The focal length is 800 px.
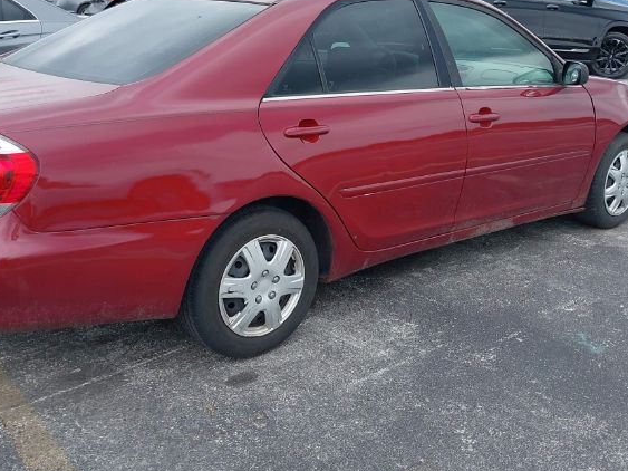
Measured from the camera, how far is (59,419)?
287cm

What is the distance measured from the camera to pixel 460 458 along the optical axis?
2.73 m

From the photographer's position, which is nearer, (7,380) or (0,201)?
(0,201)

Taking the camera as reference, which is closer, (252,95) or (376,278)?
(252,95)

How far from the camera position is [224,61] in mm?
3124

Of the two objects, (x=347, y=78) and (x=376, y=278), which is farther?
(x=376, y=278)

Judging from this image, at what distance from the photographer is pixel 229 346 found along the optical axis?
3240mm

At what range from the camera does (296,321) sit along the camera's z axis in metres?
3.46

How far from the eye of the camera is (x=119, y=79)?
122 inches

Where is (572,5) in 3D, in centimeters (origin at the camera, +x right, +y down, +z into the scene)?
(394, -351, 1205)

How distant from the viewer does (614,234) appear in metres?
5.14

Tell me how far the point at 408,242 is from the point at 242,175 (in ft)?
3.79

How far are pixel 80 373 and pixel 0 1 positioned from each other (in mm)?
5953

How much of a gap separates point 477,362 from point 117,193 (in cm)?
165

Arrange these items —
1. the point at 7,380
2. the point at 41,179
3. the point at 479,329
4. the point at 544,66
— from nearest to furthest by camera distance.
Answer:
the point at 41,179
the point at 7,380
the point at 479,329
the point at 544,66

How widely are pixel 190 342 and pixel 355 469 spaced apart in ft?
3.66

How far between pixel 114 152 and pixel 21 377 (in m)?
1.04

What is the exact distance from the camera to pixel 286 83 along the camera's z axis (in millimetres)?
3280

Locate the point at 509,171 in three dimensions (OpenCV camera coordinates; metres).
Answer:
(1.03, -0.34, 4.22)

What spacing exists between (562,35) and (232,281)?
34.2ft

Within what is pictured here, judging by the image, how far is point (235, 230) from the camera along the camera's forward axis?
3.10 meters

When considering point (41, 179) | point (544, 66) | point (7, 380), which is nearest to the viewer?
point (41, 179)

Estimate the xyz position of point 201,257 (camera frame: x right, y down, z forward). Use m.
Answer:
(-0.44, 0.08, 3.08)
